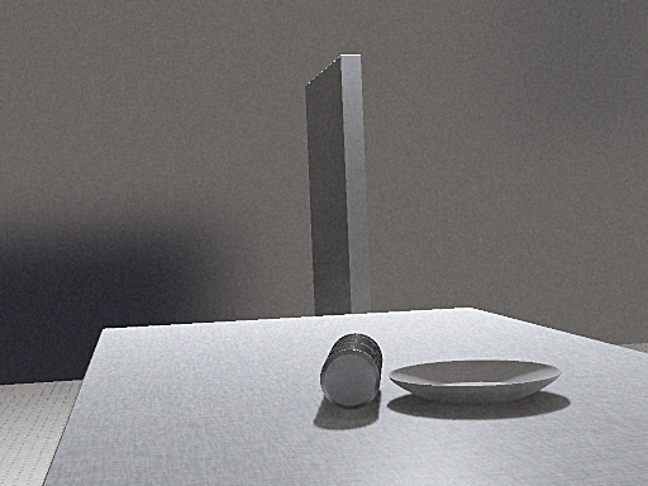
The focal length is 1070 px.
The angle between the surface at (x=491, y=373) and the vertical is 59°.
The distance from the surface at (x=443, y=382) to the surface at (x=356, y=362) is 135 mm.
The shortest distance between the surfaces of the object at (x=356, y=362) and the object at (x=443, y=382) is 6 mm.
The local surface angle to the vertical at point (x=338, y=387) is 0°.
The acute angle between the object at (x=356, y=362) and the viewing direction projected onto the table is 4°.
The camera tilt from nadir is 89°.
